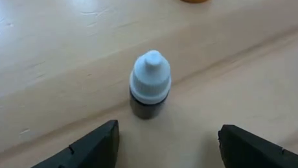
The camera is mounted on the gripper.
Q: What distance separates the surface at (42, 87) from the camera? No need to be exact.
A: 116 millimeters.
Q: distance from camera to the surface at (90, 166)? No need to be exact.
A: 68 millimeters.
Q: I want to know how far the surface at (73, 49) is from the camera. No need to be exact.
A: 127 millimeters.
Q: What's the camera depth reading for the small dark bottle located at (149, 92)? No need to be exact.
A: 83 millimeters.
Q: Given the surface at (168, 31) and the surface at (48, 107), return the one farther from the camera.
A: The surface at (168, 31).
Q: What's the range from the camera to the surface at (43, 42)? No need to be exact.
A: 128 millimeters.
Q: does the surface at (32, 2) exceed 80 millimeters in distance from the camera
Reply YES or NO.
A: YES.
